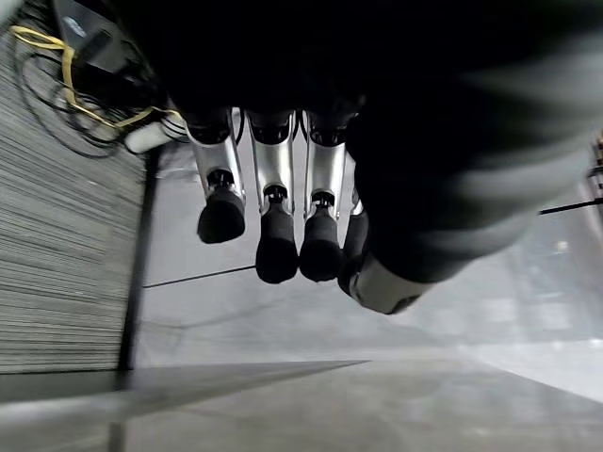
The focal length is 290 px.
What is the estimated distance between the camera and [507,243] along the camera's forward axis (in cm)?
6.7

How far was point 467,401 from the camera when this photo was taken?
0.42 meters

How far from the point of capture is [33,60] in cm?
61.0

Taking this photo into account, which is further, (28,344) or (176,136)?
(176,136)

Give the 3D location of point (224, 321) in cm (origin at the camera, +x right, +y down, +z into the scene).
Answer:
(-17.0, 15.9, 60.7)

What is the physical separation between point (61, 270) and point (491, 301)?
0.81 m

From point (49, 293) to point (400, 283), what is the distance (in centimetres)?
75.0

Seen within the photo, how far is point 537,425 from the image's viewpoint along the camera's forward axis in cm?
38.8

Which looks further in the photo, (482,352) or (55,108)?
(55,108)

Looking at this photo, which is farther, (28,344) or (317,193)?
(28,344)

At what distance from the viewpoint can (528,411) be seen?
395mm

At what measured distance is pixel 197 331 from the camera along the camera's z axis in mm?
624

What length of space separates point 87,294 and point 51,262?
100 mm

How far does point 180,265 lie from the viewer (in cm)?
68.7

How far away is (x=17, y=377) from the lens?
50.4 cm

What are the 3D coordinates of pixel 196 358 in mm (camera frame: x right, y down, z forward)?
(-227, 234, 607)

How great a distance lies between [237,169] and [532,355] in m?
0.48

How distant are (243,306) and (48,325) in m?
0.39

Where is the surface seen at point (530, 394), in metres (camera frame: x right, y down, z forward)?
(0.302, 0.202, 0.399)

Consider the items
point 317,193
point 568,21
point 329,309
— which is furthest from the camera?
point 329,309

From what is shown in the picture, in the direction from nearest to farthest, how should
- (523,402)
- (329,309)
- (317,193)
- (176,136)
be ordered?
(317,193), (523,402), (329,309), (176,136)

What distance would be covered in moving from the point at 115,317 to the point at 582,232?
92.6 cm

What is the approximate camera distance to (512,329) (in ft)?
1.40
